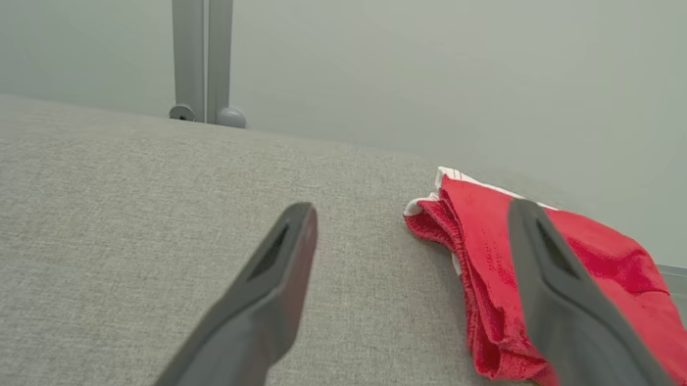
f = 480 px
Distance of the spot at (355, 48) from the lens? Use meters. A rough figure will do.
0.67 m.
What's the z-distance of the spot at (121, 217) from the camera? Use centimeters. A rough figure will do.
30 cm.
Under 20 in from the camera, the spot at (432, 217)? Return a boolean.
True
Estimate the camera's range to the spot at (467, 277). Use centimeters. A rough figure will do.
26 cm.
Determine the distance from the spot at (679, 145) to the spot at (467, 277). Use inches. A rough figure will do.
27 in.
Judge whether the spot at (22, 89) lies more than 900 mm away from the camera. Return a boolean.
False
